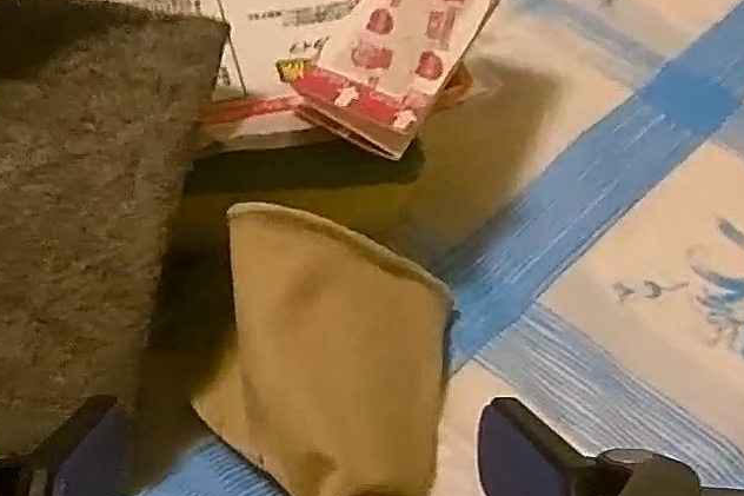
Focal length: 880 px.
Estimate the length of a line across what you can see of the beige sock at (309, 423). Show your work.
Actual span ≈ 5.4 cm
Endpoints: (207, 426), (442, 420)
Apparent span = sqrt((442 - 207)^2 + (426 - 420)^2) = 235 px
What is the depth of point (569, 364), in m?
0.210
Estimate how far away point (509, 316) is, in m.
0.222
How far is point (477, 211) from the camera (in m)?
0.247
